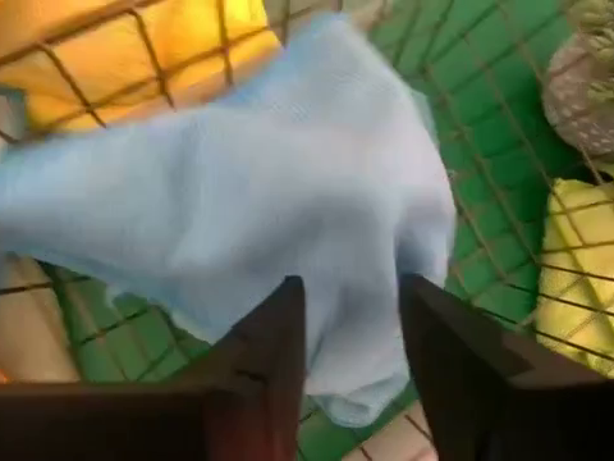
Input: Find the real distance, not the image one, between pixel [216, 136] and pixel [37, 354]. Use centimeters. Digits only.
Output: 15.7
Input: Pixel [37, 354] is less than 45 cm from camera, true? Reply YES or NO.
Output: YES
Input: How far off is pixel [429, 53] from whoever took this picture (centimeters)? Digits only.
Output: 28.9
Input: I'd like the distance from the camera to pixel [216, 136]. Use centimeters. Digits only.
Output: 13.5
